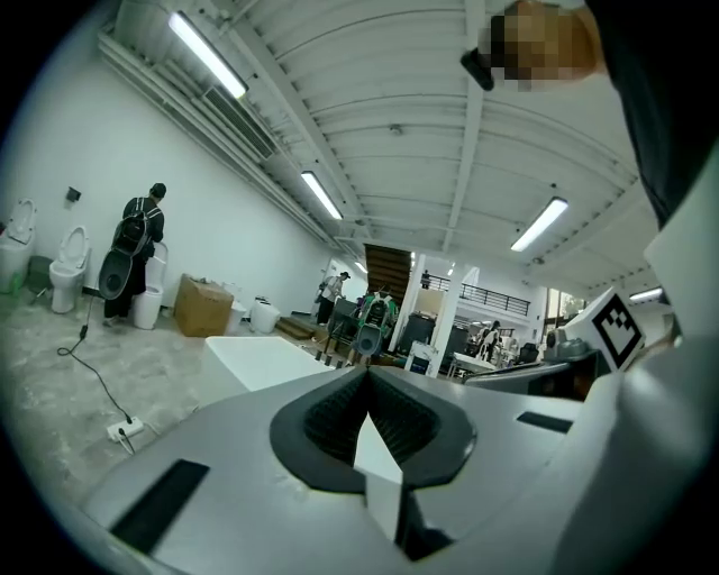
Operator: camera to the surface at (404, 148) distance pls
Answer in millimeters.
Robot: 1590 mm
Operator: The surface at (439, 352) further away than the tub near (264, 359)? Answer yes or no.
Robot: yes
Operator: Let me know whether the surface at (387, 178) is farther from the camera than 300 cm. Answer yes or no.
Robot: no
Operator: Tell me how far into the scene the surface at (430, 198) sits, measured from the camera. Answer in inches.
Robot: 89.3 in
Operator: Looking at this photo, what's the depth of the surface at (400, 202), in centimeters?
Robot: 264.6 cm
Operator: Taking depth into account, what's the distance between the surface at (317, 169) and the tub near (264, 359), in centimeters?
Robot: 272.1 cm
